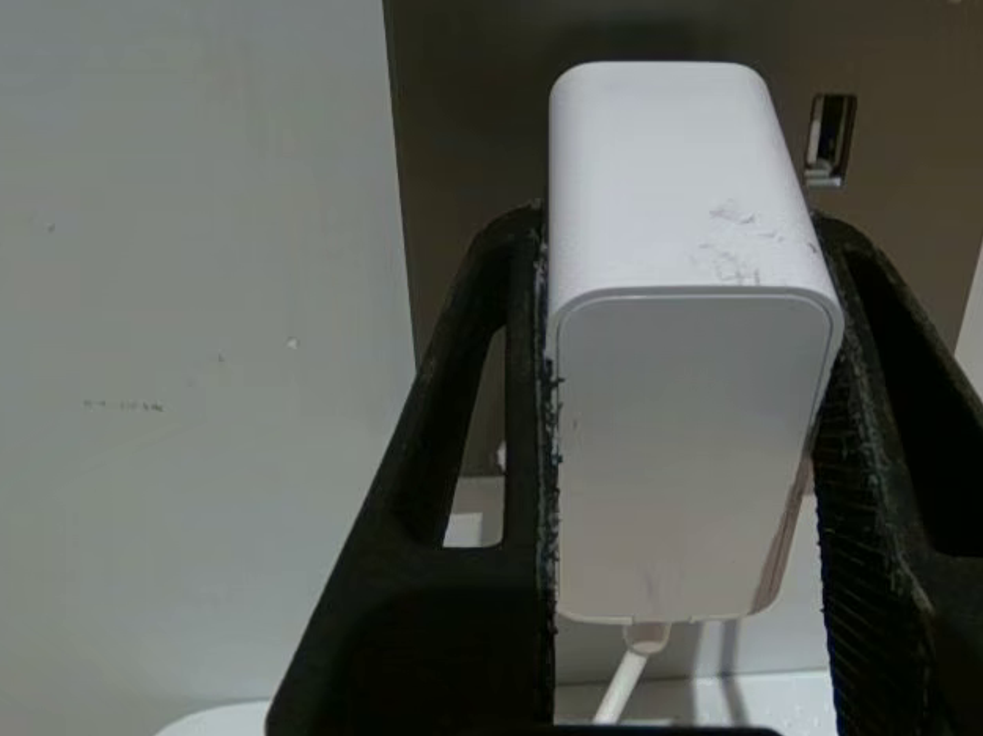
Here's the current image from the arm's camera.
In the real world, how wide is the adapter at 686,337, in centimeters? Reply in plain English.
The real width of the adapter at 686,337 is roughly 3.2 centimeters.
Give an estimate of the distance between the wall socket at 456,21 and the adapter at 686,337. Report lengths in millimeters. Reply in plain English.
Going straight from the wall socket at 456,21 to the adapter at 686,337 covers 56 millimeters.
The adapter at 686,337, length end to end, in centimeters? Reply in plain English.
The longest side of the adapter at 686,337 is approximately 7.6 centimeters.
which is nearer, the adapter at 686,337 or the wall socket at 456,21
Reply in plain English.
In the comparison between the adapter at 686,337 and the wall socket at 456,21, the closer to the camera is the adapter.
